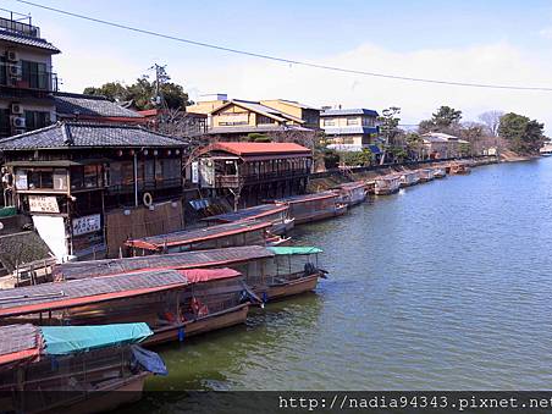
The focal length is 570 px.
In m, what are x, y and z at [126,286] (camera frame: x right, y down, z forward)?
(-5.02, 2.66, 18.92)

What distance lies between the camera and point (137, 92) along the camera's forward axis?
69890 millimetres

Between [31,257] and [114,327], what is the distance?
11.3 metres

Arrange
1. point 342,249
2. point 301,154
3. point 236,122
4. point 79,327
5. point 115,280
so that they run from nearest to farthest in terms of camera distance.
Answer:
point 79,327
point 115,280
point 342,249
point 301,154
point 236,122

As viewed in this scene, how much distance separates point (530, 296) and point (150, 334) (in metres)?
19.3

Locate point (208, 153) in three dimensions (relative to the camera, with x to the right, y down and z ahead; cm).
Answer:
(-555, -440, 4631)

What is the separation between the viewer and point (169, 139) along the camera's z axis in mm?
33938

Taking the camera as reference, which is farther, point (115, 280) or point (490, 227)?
point (490, 227)

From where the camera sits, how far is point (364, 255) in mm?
36660

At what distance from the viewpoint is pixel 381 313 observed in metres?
24.8

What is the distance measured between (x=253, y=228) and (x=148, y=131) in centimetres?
871

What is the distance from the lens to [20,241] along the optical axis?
25.7m

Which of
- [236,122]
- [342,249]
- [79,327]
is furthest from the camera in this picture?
[236,122]

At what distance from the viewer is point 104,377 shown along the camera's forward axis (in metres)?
15.8

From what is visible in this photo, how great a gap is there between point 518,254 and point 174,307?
24881 millimetres

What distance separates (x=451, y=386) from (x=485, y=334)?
17.0 feet

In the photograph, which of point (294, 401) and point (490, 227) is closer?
point (294, 401)

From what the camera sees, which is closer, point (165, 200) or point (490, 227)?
point (165, 200)

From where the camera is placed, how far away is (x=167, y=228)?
3288cm

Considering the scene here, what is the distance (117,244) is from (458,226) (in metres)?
30.2

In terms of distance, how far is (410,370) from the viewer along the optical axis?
19.1 metres

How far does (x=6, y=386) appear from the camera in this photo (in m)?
13.8

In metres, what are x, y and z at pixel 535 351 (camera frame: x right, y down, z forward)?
(9.36, 5.20, 20.75)
